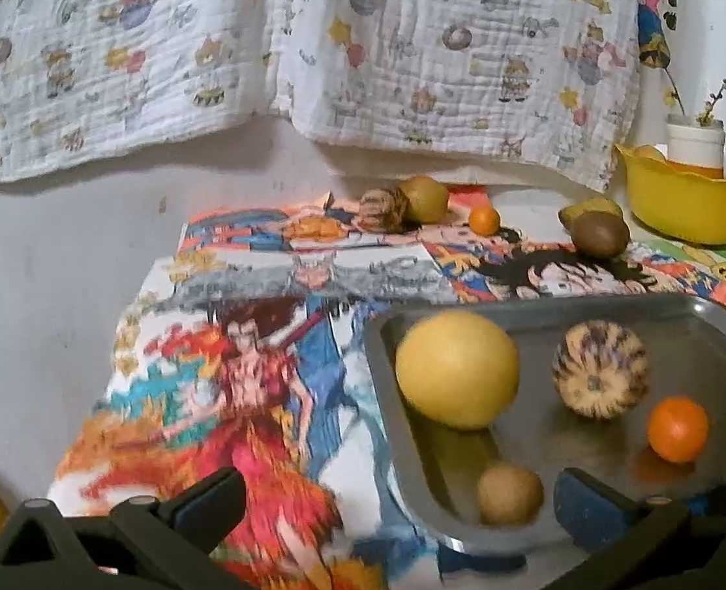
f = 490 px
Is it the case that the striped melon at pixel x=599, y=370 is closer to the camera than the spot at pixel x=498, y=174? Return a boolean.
true
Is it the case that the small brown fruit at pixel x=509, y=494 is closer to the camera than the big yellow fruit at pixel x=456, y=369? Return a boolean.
true
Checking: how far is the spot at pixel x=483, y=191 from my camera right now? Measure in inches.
Its depth is about 24.2 in.
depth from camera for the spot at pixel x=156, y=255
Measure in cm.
Roughly 58.5 cm.
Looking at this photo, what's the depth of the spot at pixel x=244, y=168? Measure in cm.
Roughly 56.4 cm from the viewpoint.
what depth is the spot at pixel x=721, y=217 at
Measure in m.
I'd say 0.467 m.
